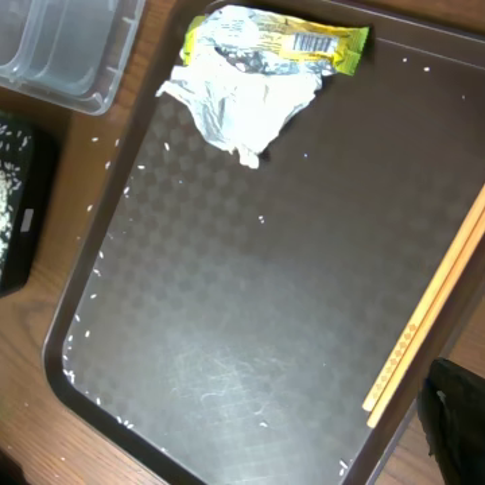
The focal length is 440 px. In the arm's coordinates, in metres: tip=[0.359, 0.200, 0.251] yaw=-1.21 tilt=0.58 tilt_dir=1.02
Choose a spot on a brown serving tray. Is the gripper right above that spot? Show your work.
Brown serving tray: at (233, 315)
Where the gripper would land: (327, 293)
Gap right in the picture ~ -0.076 m
Gap up in the picture ~ -0.022 m
Picture right, in the arm's axes = (cos(yaw), sin(yaw)) = (cos(-1.21), sin(-1.21)) = (0.353, -0.936)
Picture up, in the arm's axes = (-sin(yaw), cos(yaw)) = (0.936, 0.353)
Move = gap right * picture right + gap up * picture up = -0.076 * (0.353, -0.936) + (-0.022) * (0.936, 0.353) = (-0.047, 0.063) m
New position = tip + move = (0.359, 0.200) + (-0.047, 0.063) = (0.312, 0.263) m
Distance to move = sqrt((-0.047)**2 + 0.063**2) = 0.079 m
Lined up (within 0.02 m)? 0.079 >= 0.02, so no
